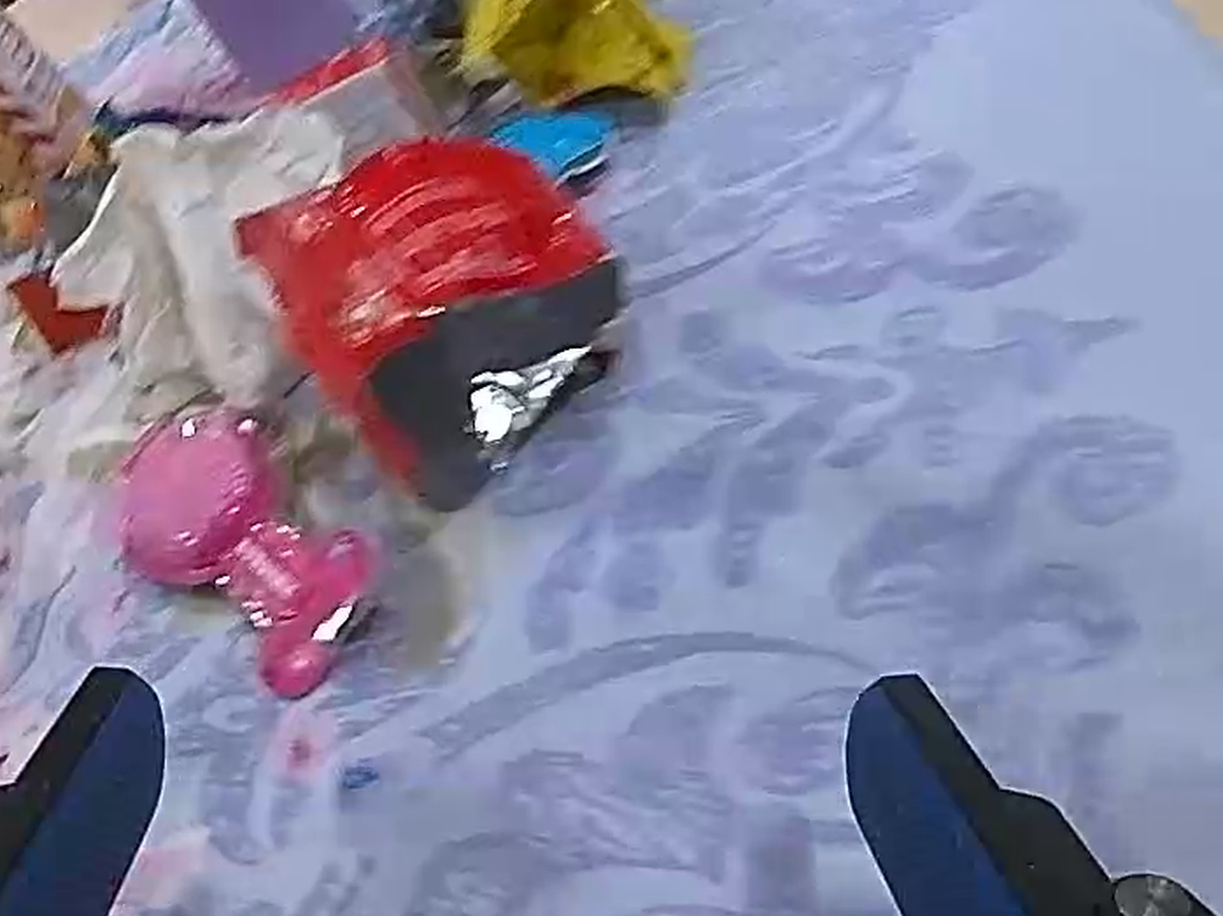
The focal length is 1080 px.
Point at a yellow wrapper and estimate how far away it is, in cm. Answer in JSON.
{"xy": [565, 28], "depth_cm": 29.6}
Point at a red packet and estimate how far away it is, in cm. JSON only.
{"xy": [449, 296], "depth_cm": 19.1}
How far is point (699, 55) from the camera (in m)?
0.298
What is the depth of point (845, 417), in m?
0.180
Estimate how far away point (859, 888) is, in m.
0.126
